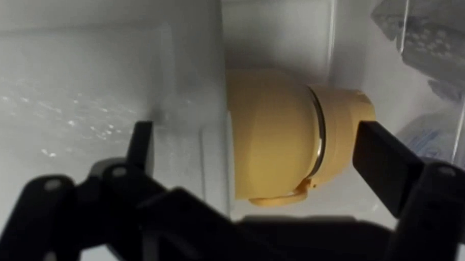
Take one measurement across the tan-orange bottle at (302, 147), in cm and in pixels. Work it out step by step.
Physical span ~ 8.3 cm
Endpoints: (299, 83), (305, 196)
Span in the image = sqrt((305 - 299)**2 + (196 - 83)**2) = 113 px
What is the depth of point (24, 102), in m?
0.15
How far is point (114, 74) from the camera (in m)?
0.15
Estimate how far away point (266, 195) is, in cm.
25.9
